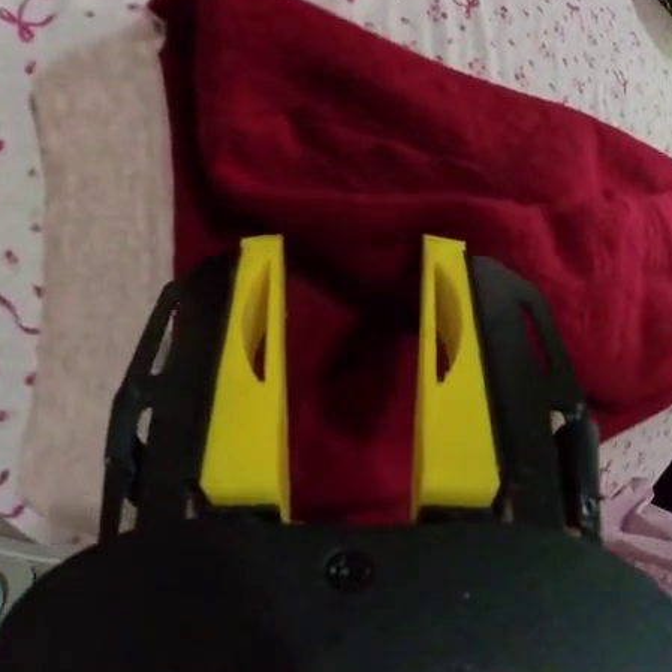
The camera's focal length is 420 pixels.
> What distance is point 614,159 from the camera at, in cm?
Roughly 31.5 cm.
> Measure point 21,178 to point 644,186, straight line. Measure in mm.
Roughly 514 mm.
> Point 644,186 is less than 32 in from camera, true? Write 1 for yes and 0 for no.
1
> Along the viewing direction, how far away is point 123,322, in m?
About 0.187 m.
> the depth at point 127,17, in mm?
167 mm.
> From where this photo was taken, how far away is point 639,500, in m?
The depth is 0.411 m.
